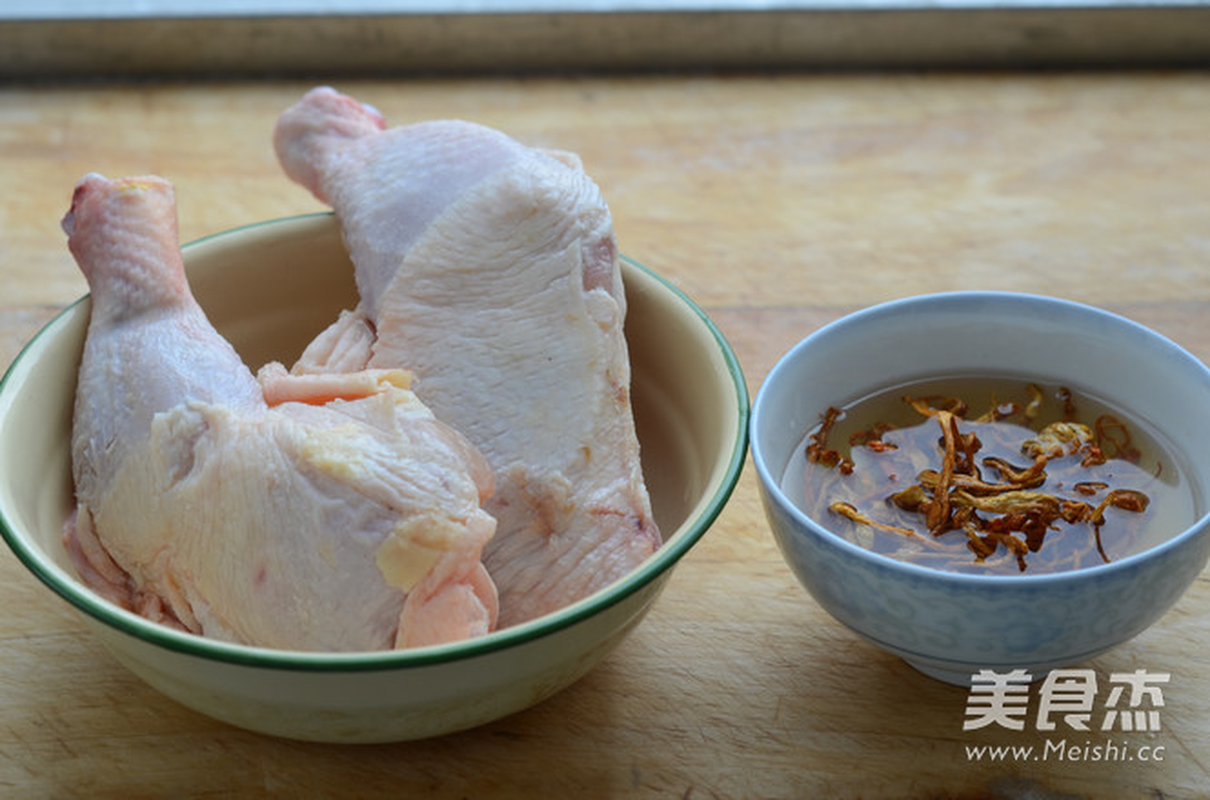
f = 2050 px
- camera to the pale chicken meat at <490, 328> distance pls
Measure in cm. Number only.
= 57.1
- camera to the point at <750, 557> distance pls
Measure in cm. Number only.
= 60.6
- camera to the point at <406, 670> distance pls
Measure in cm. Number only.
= 48.0
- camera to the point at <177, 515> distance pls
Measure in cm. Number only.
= 52.4
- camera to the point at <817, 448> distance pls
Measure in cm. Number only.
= 57.2
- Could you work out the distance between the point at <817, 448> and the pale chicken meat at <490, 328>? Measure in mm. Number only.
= 97
